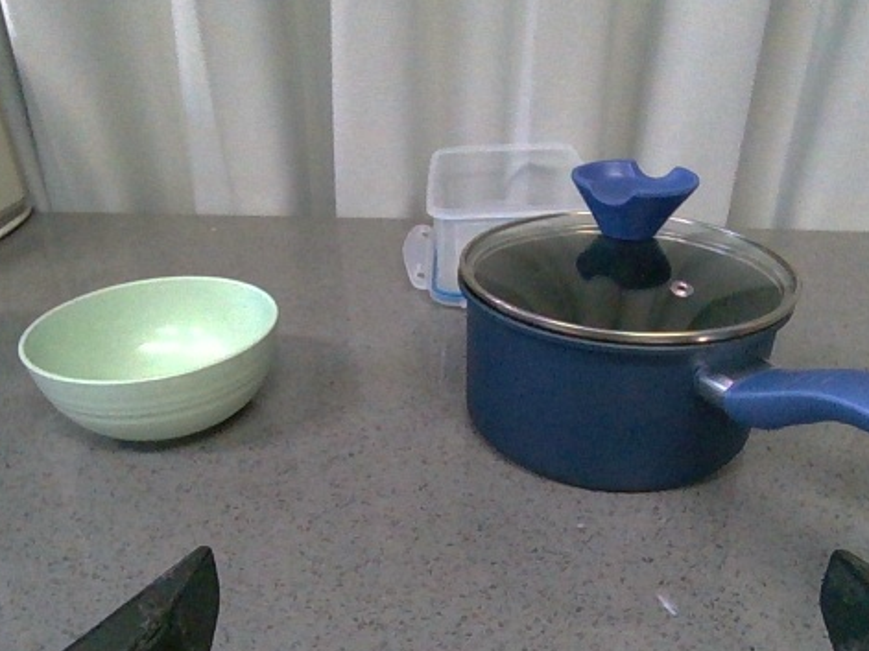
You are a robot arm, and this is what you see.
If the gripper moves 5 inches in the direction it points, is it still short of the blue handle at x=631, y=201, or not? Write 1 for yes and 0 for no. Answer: 1
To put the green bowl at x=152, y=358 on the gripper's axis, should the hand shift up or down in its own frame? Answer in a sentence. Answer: In the gripper's own frame, the vertical direction toward the green bowl at x=152, y=358 is down.
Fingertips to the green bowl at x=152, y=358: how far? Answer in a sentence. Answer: The straight-line distance between the gripper tips and the green bowl is 16.0 inches.
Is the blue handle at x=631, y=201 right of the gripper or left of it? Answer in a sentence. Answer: To line up with the blue handle at x=631, y=201, the gripper must shift right.
